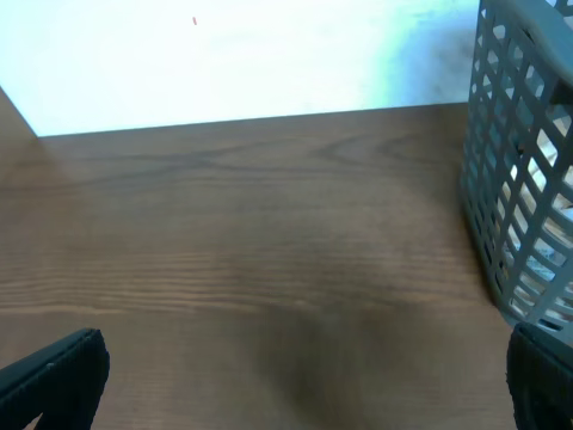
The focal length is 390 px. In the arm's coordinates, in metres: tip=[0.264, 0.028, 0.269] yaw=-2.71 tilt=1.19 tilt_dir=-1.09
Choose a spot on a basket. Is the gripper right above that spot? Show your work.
Basket: pixel (564, 180)
Going straight down, the gripper lands: below the picture
Gap right in the picture: about 0.153 m
Gap up in the picture: about 0.126 m
Picture right, in the arm's axes = (cos(yaw), sin(yaw)) = (cos(-2.71), sin(-2.71)) = (-0.908, -0.418)
Picture up, in the arm's axes = (-sin(yaw), cos(yaw)) = (0.418, -0.908)
Move = gap right * picture right + gap up * picture up = 0.153 * (-0.908, -0.418) + 0.126 * (0.418, -0.908) = (-0.086, -0.178) m
New position = tip + move = (0.264, 0.028) + (-0.086, -0.178) = (0.178, -0.150) m
Distance to move = sqrt((-0.086)^2 + (-0.178)^2) = 0.198 m
Lined up (within 0.02 m)? 0.198 >= 0.02, so no
